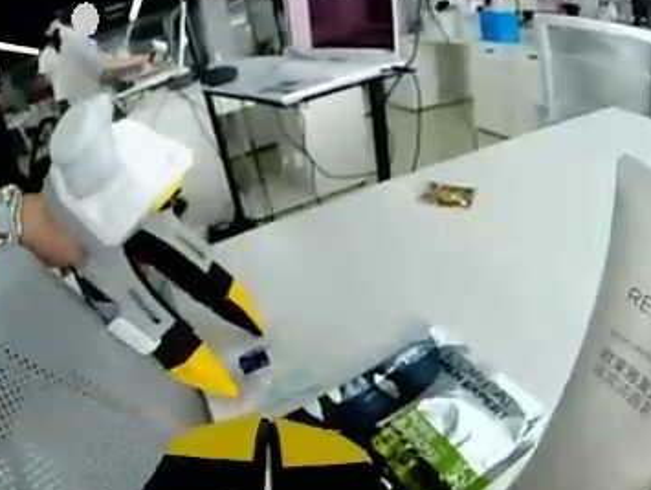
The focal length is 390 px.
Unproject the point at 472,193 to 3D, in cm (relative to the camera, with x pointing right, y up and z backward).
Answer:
(18.6, 6.3, -46.2)

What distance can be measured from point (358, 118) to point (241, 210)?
2.673 ft

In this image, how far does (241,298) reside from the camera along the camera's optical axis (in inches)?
11.33

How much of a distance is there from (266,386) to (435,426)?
0.386 ft

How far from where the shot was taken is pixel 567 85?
0.999m

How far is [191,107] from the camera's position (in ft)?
5.046

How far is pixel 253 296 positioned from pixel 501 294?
21.9 cm

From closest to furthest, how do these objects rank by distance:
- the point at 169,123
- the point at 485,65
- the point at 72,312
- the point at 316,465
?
the point at 316,465
the point at 72,312
the point at 169,123
the point at 485,65

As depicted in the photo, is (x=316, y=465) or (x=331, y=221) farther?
(x=331, y=221)

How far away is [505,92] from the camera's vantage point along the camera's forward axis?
8.165 ft

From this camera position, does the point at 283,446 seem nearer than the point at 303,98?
Yes

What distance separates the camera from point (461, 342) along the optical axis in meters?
0.270

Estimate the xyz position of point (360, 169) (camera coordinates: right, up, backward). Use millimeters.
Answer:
(199, 415, -2127)

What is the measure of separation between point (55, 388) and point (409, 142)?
2.964 meters

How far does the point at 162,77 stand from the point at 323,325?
3.977ft

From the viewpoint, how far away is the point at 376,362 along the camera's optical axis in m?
0.264

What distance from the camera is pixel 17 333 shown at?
0.145 m

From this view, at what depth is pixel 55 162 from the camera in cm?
15.7

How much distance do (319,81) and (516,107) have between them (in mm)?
2484

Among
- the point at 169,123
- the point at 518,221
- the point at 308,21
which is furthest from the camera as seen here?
the point at 169,123

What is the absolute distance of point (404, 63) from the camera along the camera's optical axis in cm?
61.6

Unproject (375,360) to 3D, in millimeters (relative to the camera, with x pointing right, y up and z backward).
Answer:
(37, -82, -267)

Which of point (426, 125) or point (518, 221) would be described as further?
point (426, 125)
